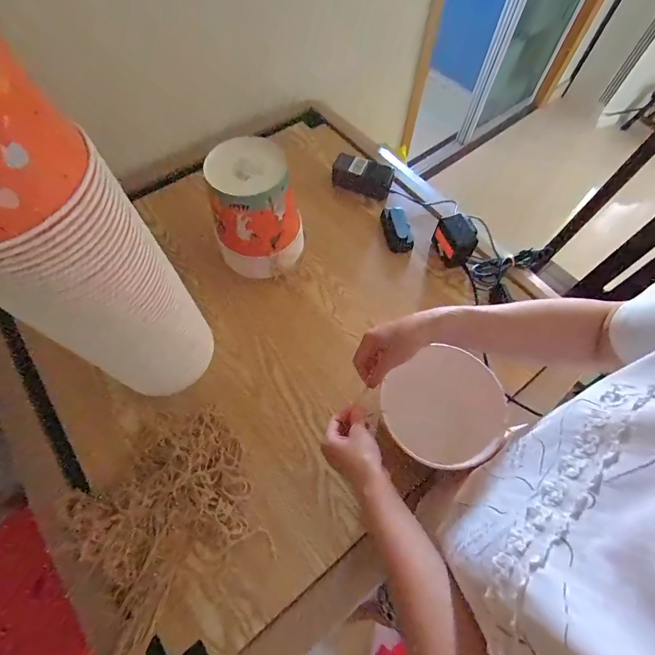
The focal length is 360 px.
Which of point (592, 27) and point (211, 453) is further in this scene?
point (592, 27)

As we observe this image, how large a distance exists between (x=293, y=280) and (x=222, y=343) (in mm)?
179

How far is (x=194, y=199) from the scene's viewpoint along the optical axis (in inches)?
31.77

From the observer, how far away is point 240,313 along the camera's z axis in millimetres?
674

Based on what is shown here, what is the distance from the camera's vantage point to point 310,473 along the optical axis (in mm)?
552

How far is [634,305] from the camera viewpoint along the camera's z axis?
0.37 m

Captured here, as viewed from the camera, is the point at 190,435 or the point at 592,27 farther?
the point at 592,27

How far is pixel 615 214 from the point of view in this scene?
3.461 feet

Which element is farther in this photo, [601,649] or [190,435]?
[190,435]

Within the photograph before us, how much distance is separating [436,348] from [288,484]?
29.9 cm

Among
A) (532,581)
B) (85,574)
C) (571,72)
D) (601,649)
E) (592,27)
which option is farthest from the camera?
(571,72)

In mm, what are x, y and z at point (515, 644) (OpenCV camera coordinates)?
(118, 198, 225)

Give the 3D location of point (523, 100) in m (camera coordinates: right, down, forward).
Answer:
(1.138, -1.319, 2.095)

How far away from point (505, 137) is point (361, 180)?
6.692 ft

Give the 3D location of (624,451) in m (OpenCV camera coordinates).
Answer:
(0.210, 0.088, 0.255)

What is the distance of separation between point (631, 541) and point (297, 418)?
444 mm

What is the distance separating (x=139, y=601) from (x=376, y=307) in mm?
564

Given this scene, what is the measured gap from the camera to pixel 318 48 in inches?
46.17

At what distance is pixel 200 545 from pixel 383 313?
472mm

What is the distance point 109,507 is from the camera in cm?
49.4

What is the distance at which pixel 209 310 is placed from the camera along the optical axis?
2.192ft

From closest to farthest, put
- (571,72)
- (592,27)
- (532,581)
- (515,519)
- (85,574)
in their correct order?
1. (532,581)
2. (515,519)
3. (85,574)
4. (592,27)
5. (571,72)

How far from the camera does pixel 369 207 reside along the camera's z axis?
78.9 cm
